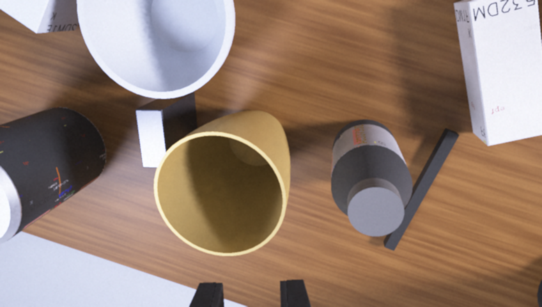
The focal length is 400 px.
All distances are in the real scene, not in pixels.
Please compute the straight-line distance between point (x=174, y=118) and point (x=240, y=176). 0.070 m
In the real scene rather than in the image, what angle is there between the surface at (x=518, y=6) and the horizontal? 0°
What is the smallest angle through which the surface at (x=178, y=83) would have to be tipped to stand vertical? 15°
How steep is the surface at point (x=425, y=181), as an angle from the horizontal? 1°
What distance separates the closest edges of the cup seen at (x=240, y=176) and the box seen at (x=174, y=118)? 0.015 m
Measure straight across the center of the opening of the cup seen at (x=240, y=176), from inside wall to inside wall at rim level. 0.073 m
